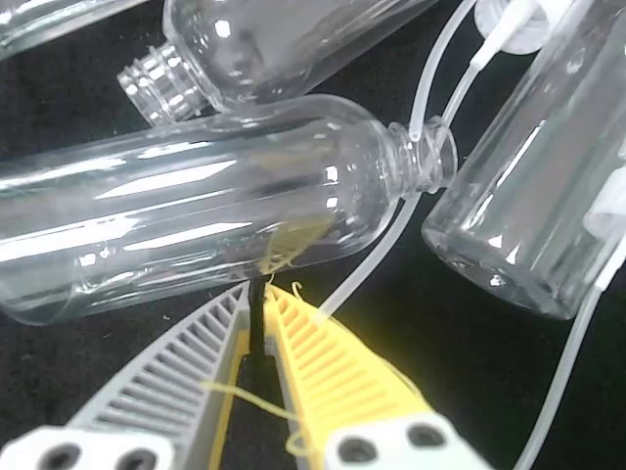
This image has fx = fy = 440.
lens-to-spot at 592,393 distance: 13.6 cm.
distance from the spot at 483,316 to the spot at 614,295: 4.1 cm.
the spot at 474,18 z-depth: 14.3 cm.
